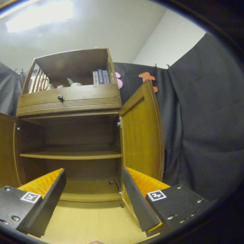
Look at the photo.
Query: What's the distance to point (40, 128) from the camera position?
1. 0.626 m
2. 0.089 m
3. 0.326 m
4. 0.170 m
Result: 1
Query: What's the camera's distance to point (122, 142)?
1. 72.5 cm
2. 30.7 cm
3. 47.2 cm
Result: 3
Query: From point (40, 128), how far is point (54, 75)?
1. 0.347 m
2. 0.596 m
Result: 2
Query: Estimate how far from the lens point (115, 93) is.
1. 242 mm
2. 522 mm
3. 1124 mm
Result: 2
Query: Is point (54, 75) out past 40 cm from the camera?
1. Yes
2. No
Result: 1
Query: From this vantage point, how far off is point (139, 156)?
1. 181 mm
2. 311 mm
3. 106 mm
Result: 2
